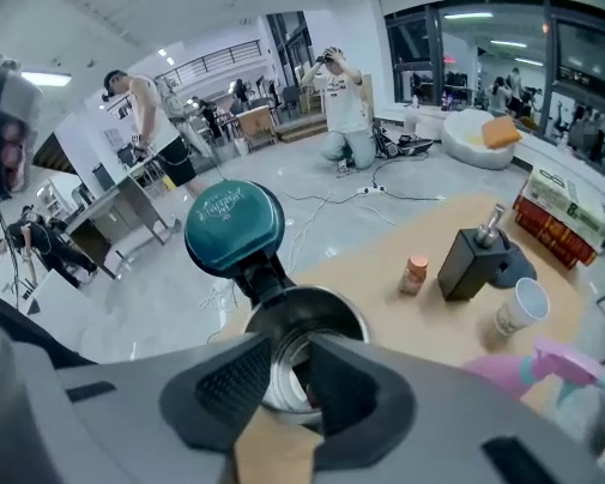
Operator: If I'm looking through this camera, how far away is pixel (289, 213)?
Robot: 1.50 m.
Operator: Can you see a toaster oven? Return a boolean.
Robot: False
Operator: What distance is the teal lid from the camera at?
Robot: 0.13 m.
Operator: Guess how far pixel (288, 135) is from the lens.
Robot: 3.27 m.
